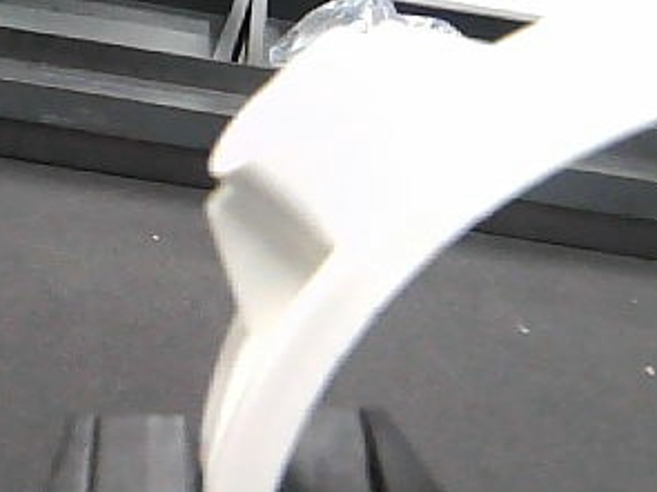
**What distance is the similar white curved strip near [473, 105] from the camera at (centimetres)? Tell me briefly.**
Close to 8.4 cm.

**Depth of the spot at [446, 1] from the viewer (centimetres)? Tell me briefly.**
Its depth is about 208.6 cm.

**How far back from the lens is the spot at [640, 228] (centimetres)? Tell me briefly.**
I'd say 102.1 cm.

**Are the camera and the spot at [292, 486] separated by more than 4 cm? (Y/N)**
Y

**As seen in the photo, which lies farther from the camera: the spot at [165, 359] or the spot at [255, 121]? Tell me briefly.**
Looks like the spot at [165, 359].

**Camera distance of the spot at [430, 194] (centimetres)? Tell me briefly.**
Close to 8.2 cm.

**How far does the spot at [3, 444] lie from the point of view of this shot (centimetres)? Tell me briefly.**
Close to 63.0 cm.

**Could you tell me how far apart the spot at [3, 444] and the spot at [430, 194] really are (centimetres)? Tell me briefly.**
Around 59.4 cm, point to point.

